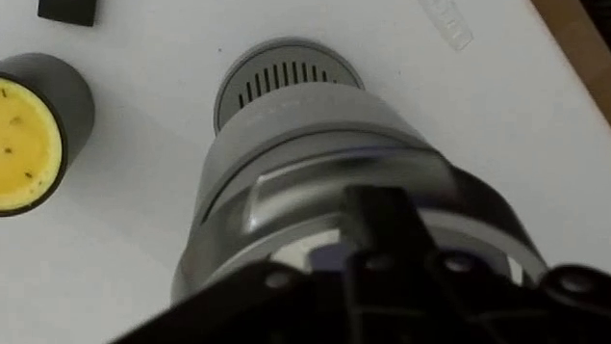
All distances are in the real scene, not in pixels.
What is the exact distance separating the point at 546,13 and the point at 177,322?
49.7 centimetres

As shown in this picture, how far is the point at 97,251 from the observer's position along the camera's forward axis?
1.783 feet

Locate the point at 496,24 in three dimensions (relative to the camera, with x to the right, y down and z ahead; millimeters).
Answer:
(136, -105, 512)

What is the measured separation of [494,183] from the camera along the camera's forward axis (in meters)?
0.551

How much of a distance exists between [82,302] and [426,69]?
322mm

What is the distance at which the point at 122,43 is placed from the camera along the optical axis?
19.49 inches

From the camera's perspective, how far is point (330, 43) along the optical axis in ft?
1.663

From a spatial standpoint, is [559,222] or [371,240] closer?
[371,240]

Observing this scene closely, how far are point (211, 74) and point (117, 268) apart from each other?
17.2 cm

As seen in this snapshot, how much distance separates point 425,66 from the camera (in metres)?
0.518

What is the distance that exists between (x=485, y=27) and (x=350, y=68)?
3.96 inches

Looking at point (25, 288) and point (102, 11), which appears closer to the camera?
point (102, 11)

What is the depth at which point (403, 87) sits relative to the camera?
20.49 inches

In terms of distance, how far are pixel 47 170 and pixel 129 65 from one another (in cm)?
11.4

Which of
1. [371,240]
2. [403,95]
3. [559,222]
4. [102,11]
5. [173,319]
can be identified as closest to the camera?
[173,319]

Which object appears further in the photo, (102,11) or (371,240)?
(102,11)

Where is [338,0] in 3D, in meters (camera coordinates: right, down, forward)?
(0.023, -0.121, 0.498)

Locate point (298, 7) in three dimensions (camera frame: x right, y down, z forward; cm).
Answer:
(-0.5, -11.6, 49.7)

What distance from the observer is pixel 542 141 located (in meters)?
0.542

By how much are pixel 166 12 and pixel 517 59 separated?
0.254 metres

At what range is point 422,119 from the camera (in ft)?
1.736

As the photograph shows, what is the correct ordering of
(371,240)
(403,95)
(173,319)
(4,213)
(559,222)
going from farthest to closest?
(559,222)
(403,95)
(4,213)
(371,240)
(173,319)

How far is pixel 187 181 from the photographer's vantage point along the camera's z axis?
20.86 inches
